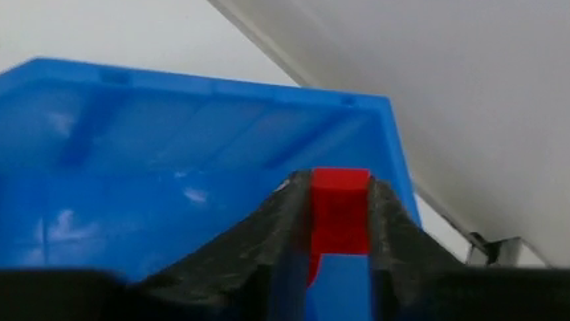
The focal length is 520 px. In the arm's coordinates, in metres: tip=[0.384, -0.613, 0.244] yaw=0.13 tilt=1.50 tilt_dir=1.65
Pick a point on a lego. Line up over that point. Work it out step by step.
Lego: pixel (341, 211)
Going straight down, the gripper lands at: (338, 189)
Offset right in the picture: about -0.003 m
Offset up in the picture: about -0.011 m
Picture right, in the arm's axes = (cos(yaw), sin(yaw)) = (cos(0.13), sin(0.13)) = (0.992, 0.130)
Picture up, in the arm's axes = (-sin(yaw), cos(yaw)) = (-0.130, 0.992)
Move = offset right * picture right + offset up * picture up = -0.003 * (0.992, 0.130) + (-0.011) * (-0.130, 0.992) = (-0.002, -0.011) m
New position = tip + move = (0.384, -0.613) + (-0.002, -0.011) = (0.382, -0.624) m
Distance to move = sqrt((-0.002)^2 + (-0.011)^2) = 0.011 m
Lined up before moving (within 0.02 m)? 0.011 < 0.02, so yes
